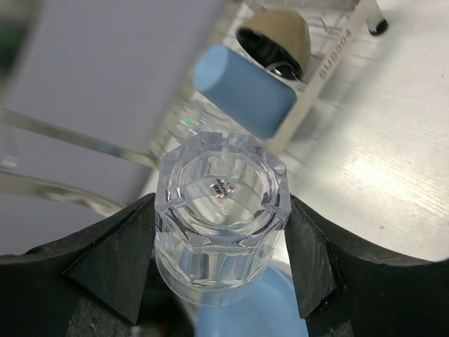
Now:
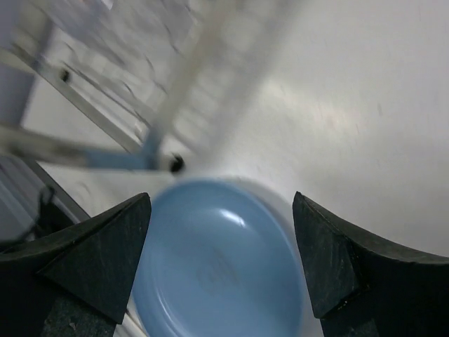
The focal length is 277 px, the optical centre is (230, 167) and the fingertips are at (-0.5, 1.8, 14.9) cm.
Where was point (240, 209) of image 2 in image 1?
[278, 285]
